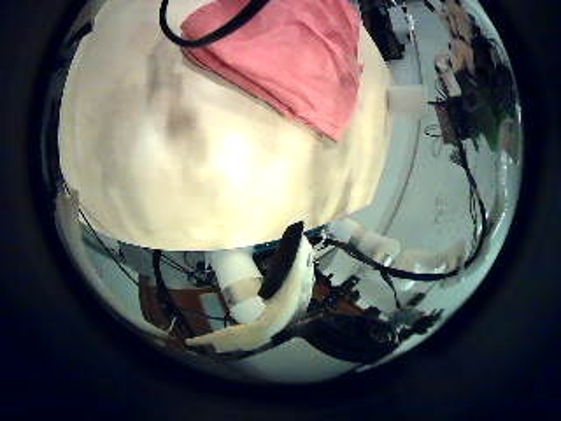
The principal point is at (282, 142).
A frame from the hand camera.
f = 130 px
Input: Depth to the point at (391, 216), please. (Unit: cm)
Output: 86 cm.
Input: Please report the distance between the lens and the point at (355, 171). (Unit: cm)
Output: 45 cm.
Input: Straight-line distance, the point at (318, 109) to the point at (344, 79), in cm?
Output: 8 cm.
Input: Who's closer to the camera, the point at (170, 192) or the point at (344, 79)?
Output: The point at (170, 192).
Input: Going by depth from the camera, is the point at (293, 165) the nearer one relative to the point at (255, 90)? Return a boolean.
Output: False
